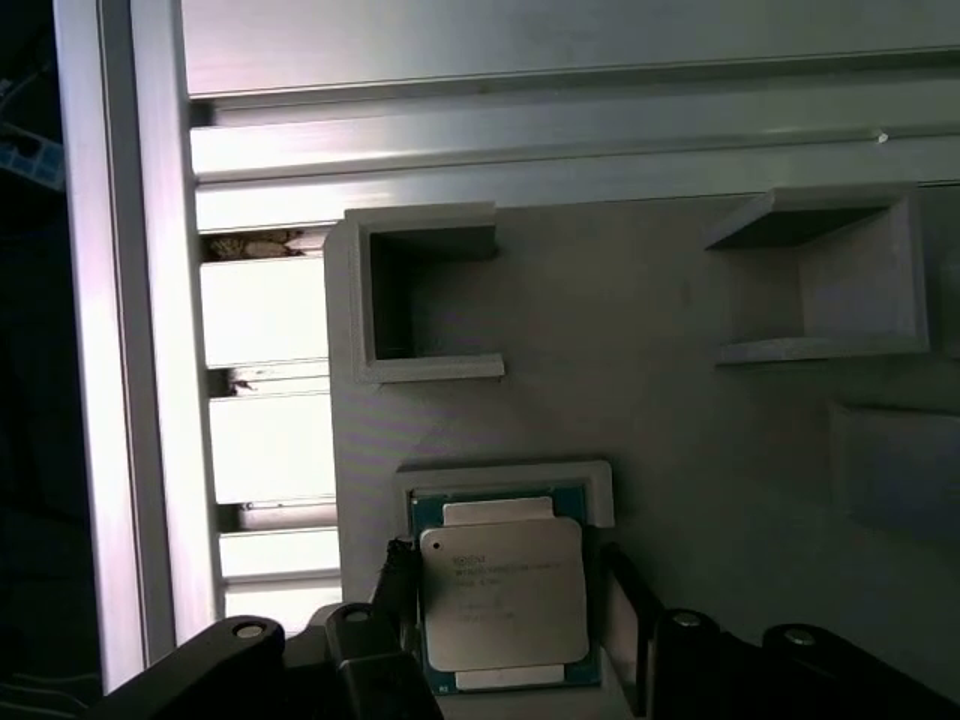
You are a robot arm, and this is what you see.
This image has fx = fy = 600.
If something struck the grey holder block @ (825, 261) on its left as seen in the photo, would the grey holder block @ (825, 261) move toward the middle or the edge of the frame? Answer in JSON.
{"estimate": "the edge"}
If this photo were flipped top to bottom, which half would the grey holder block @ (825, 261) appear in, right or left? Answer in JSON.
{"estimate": "right"}
